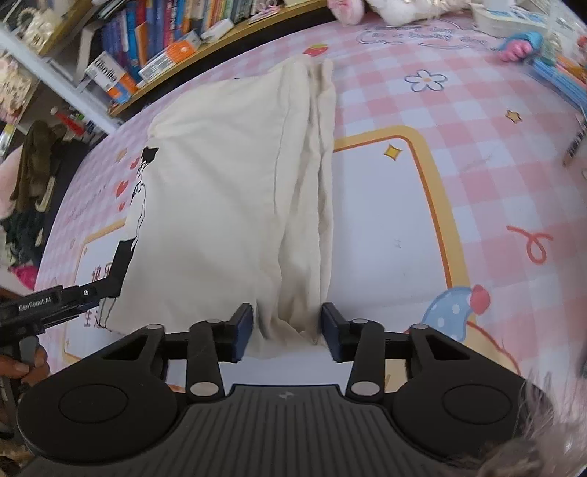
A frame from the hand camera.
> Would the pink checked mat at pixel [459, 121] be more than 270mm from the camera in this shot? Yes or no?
no
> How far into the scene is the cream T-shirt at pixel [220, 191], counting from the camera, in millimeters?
202mm
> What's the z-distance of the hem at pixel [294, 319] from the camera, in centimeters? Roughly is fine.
14cm
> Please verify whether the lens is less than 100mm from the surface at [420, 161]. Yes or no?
no
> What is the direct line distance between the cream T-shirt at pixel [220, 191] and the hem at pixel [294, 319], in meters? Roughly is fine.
0.11m
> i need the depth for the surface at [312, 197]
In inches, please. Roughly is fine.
7in
